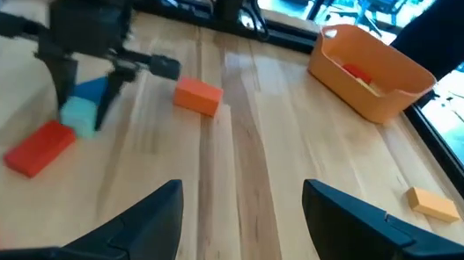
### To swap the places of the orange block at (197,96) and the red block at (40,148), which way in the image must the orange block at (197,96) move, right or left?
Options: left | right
left

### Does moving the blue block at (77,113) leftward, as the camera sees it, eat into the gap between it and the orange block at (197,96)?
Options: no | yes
no

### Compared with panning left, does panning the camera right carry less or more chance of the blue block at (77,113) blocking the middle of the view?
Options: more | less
less

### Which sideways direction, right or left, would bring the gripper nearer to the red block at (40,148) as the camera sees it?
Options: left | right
left

